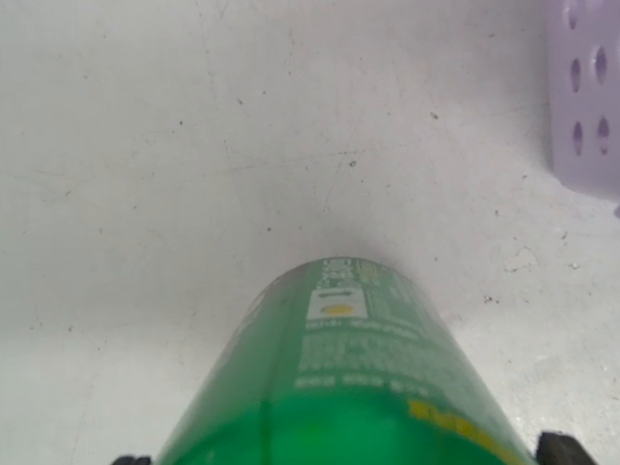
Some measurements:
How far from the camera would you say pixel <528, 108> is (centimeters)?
~15 cm

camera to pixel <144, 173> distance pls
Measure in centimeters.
~16 cm

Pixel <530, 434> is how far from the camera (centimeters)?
~17 cm

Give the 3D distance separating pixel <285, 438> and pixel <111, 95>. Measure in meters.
~0.13 m

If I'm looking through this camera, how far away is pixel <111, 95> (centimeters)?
~16 cm

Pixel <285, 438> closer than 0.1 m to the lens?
Yes

